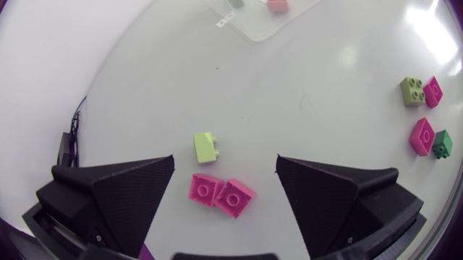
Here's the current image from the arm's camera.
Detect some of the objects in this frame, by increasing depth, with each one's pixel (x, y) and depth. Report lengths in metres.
1. pink toy block: [235, 196], 0.151 m
2. light green toy block: [205, 151], 0.166 m
3. pink toy block: [205, 188], 0.169 m
4. clear plastic container: [253, 19], 0.221 m

